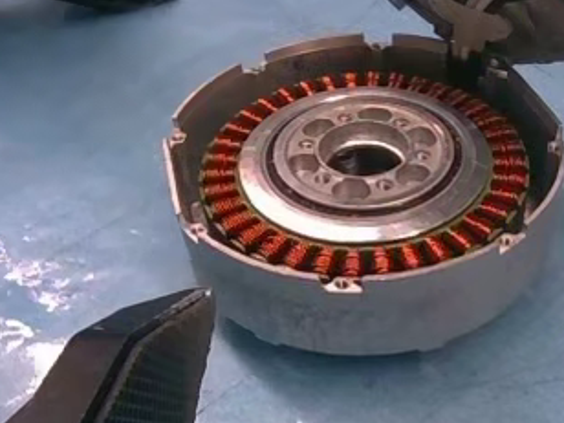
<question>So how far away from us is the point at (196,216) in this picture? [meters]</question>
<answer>0.17</answer>
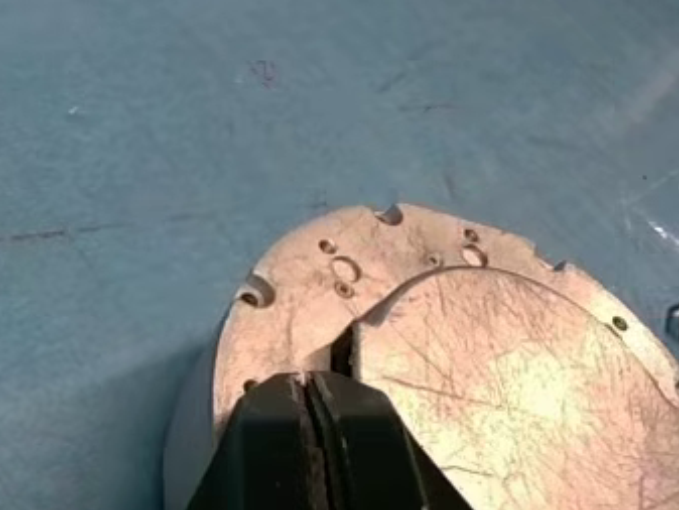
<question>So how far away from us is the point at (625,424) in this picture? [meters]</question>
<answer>0.12</answer>
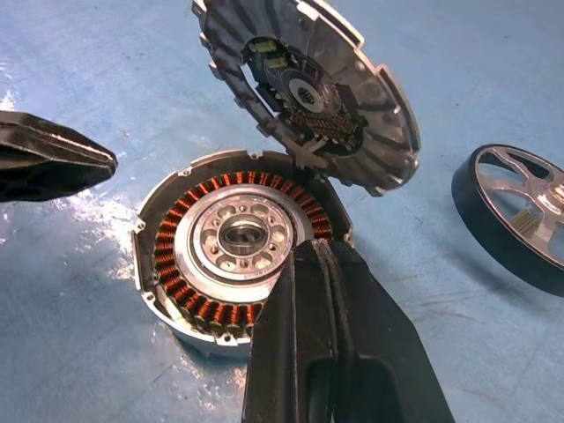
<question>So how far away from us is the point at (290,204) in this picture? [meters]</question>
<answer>0.16</answer>
